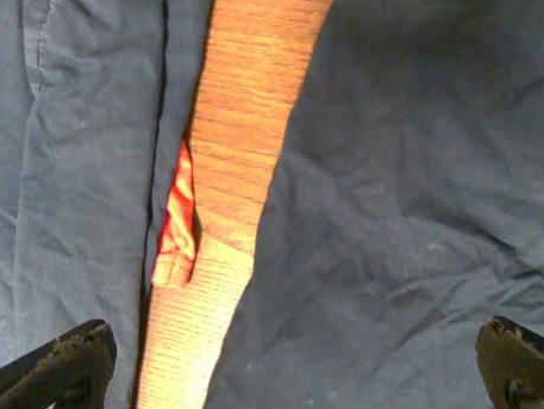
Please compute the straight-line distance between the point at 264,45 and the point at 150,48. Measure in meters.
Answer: 0.067 m.
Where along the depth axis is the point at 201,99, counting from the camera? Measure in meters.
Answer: 0.249 m.
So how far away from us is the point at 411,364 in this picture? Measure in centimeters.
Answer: 23.0 cm.
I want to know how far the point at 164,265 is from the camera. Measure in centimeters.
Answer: 25.2 cm.
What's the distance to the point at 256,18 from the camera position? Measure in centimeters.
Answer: 23.9 cm.
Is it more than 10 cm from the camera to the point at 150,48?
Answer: Yes.
